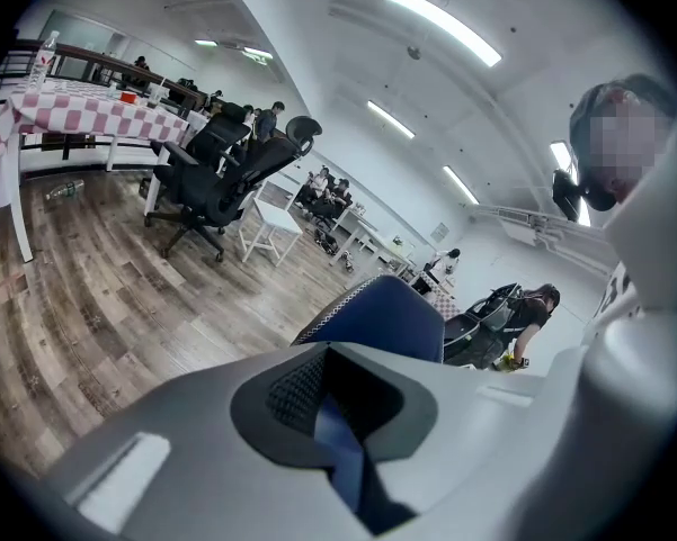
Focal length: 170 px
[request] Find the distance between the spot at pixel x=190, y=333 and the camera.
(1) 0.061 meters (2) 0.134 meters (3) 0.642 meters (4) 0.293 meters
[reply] 3
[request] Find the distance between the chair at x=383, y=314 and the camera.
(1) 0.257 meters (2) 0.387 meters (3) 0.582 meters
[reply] 2
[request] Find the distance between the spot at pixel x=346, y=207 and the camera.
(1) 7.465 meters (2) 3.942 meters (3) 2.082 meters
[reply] 2
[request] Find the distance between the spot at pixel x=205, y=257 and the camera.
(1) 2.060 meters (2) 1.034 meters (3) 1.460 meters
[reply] 2
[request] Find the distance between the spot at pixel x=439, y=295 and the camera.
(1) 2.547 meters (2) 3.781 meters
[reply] 1
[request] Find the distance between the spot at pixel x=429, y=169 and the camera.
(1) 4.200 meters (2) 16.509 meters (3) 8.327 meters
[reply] 1
